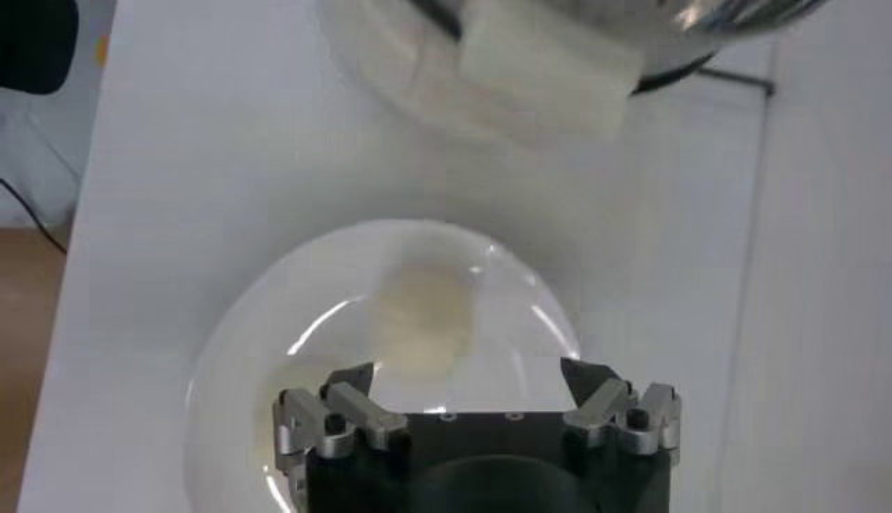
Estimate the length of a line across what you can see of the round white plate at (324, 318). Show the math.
True size ≈ 28.4 cm
Edges: (189, 416), (545, 286)
Size in the image = √((545 - 189)² + (416 - 286)²) = 379 px
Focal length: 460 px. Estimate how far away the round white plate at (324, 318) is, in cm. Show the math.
Depth = focal length × true size / size in the image = 460 × 28.4 / 379 = 34.5 cm
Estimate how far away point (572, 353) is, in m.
0.401
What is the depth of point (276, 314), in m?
0.334
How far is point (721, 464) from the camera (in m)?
0.490
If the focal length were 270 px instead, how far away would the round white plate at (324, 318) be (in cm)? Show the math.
Depth = focal length × true size / size in the image = 270 × 28.4 / 379 = 20.2 cm
